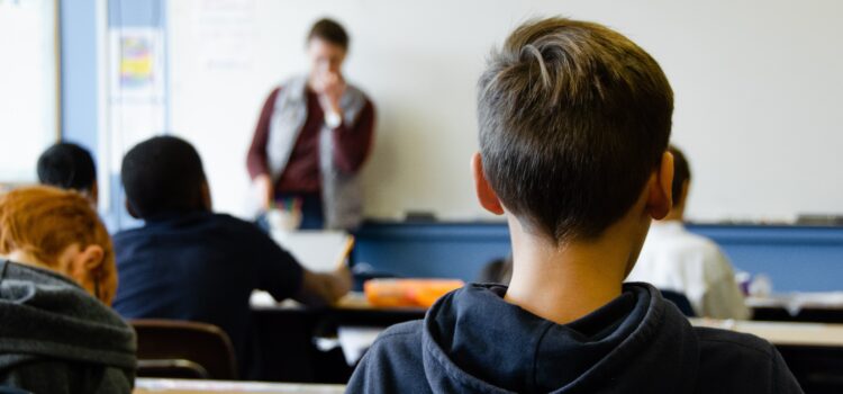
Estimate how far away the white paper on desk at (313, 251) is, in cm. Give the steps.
Opposite edges: (272, 237), (354, 237)
Real size ≈ 39.1 cm
Size in the image = 354 - 272 = 82 px
Focal length ≈ 950 px
Distance = focal length * real size / size in the image = 950 * 39.1 / 82 = 453.0 cm
